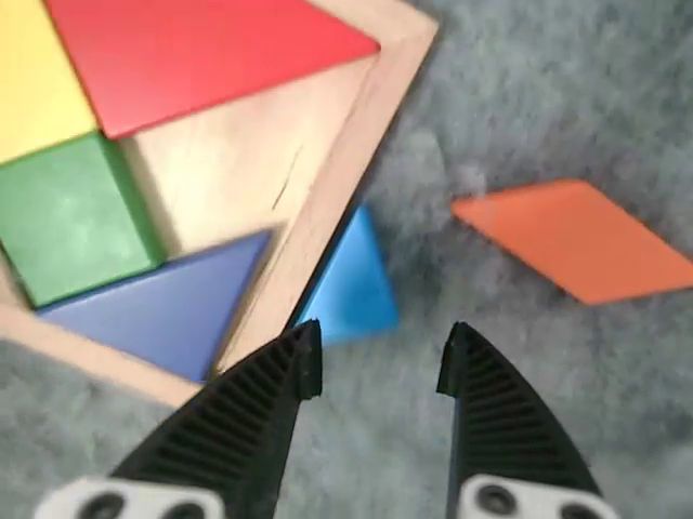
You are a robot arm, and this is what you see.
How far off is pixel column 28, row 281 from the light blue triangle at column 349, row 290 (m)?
0.085 m
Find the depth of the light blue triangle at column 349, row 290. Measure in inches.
5.3 in
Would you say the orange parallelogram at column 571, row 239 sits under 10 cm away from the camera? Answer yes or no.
no
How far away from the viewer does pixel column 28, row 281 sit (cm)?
12.9 cm
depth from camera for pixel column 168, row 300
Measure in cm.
13.3 cm
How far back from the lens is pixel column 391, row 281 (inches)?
5.5 in
